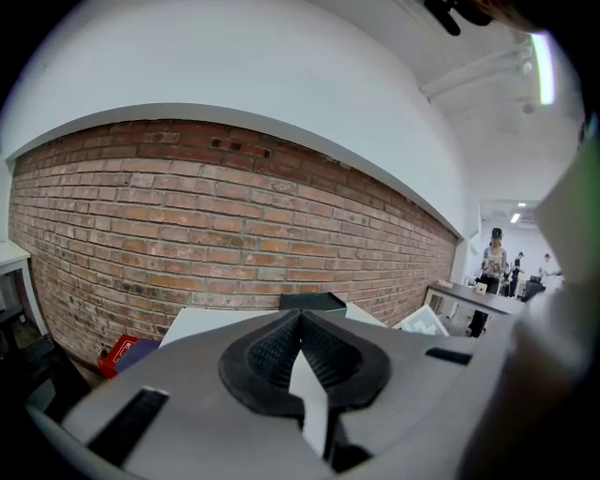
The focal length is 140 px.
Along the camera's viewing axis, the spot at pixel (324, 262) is 25.3in out.
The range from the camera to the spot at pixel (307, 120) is 15.6in.
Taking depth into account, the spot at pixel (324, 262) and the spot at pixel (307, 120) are 22.5in apart.
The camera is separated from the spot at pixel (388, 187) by 30.3in.
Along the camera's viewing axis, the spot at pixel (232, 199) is 18.6in out.
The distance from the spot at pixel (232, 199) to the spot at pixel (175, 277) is 14.3in.
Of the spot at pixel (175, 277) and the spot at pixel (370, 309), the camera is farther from the spot at pixel (370, 309).
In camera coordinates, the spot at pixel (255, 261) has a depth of 20.7in.
